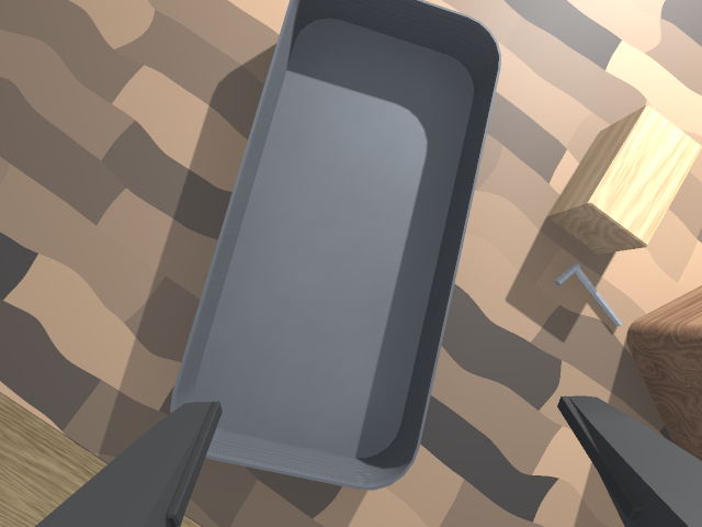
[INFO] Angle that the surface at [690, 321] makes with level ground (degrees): 90
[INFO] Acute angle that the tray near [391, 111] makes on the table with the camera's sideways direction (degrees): 76
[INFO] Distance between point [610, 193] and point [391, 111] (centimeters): 15.1
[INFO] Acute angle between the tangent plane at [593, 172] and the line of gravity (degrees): 0
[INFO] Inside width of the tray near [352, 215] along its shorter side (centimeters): 13.3
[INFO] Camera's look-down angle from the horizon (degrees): 82
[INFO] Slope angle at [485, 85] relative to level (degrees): 90
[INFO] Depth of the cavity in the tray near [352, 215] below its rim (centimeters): 3.5
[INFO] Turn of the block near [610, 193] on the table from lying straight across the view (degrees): 55
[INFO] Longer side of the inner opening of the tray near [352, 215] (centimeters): 28.7
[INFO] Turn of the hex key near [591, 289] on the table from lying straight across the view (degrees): 52
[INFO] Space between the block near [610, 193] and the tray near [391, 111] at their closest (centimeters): 7.1
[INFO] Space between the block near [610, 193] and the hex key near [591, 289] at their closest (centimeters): 1.7
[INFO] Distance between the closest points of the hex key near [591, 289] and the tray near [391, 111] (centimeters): 8.5
